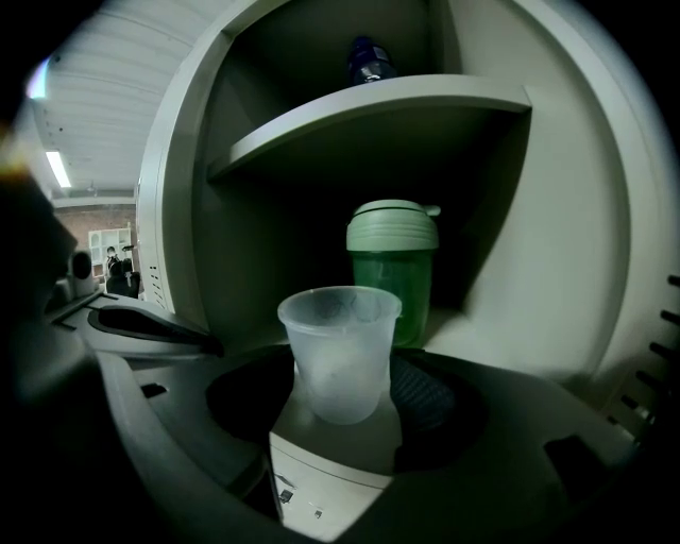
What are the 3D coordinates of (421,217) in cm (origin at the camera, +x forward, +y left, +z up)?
(11.4, -6.2, 4.1)

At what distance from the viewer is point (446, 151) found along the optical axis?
0.125m

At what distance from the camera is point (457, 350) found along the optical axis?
0.131 m

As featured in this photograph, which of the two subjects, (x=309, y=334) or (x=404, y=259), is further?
(x=404, y=259)

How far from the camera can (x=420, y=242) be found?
0.373 feet

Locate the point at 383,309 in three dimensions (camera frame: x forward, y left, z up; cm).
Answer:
(8.9, -2.4, -2.3)

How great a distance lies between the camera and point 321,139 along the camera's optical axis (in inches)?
4.37

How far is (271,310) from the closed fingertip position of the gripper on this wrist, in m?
0.167

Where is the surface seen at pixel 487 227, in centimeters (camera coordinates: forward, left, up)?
(13.8, -16.1, 4.6)

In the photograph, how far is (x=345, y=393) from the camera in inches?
2.69

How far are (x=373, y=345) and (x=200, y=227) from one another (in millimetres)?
197

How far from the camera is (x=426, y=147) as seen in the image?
0.403ft

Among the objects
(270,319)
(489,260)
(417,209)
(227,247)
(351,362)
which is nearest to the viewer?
(351,362)

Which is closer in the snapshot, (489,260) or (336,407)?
(336,407)

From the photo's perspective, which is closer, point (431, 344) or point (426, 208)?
point (426, 208)

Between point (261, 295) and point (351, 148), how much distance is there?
21.8 cm

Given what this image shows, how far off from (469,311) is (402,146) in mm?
218

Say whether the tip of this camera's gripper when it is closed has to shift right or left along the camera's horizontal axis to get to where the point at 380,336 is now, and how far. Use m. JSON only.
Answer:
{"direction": "right", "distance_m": 0.025}

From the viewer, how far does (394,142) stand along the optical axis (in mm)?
119

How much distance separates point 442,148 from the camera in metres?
0.120

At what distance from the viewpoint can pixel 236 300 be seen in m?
0.182

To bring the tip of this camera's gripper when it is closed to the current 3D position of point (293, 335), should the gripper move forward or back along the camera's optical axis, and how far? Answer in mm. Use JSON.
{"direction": "back", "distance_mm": 35}

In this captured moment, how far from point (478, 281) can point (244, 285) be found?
298mm

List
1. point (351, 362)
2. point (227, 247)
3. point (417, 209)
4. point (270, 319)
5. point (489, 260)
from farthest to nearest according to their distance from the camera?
point (270, 319) > point (227, 247) > point (489, 260) > point (417, 209) > point (351, 362)

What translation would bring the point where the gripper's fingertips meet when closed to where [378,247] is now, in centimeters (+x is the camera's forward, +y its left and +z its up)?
(1.3, -3.6, 7.0)

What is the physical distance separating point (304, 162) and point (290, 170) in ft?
0.095

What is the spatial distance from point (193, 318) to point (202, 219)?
104 millimetres
